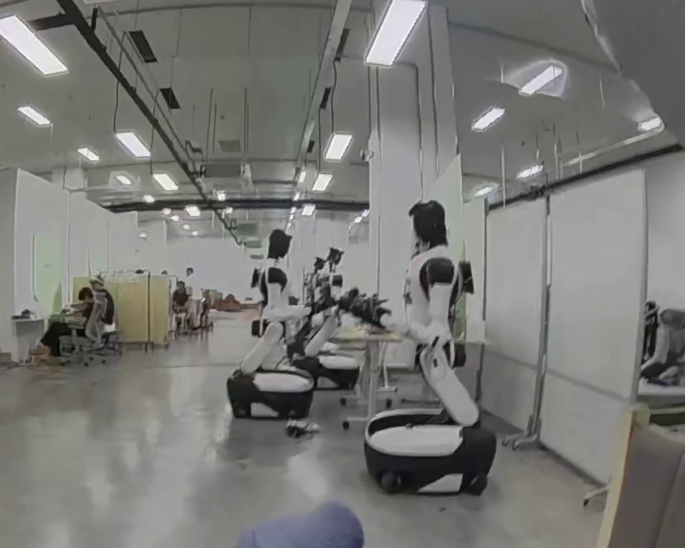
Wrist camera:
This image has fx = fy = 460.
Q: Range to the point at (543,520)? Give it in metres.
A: Estimated at 1.940 metres.
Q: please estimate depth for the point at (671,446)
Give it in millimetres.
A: Estimated at 704 millimetres.
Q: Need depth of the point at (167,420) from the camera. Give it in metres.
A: About 3.535 metres from the camera.
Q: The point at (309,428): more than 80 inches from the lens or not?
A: yes
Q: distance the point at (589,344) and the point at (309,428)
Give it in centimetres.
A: Around 206.4 centimetres, point to point.
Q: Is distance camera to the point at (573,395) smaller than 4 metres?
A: yes
